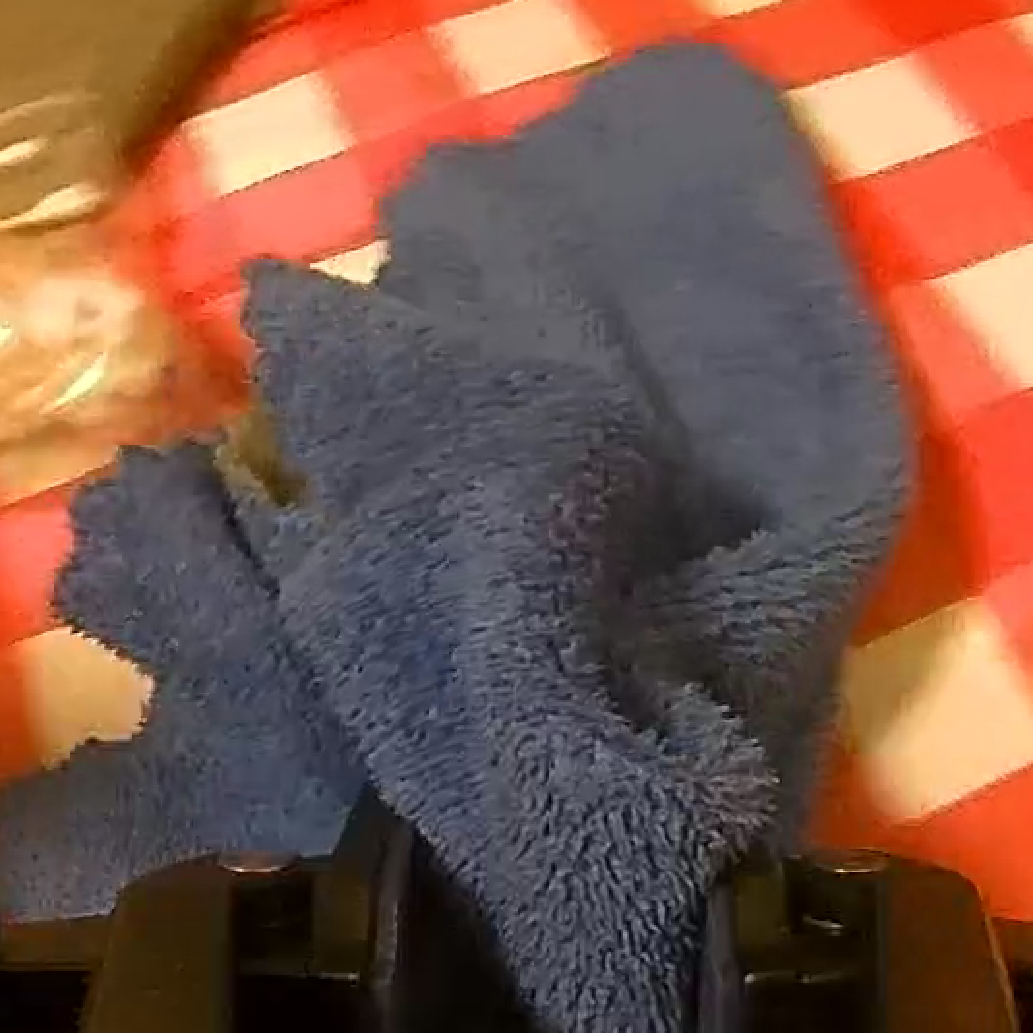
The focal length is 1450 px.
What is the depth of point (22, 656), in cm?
22.0
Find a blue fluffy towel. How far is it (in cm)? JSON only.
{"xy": [351, 637], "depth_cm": 13.2}
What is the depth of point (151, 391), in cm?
22.4
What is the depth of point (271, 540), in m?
0.16
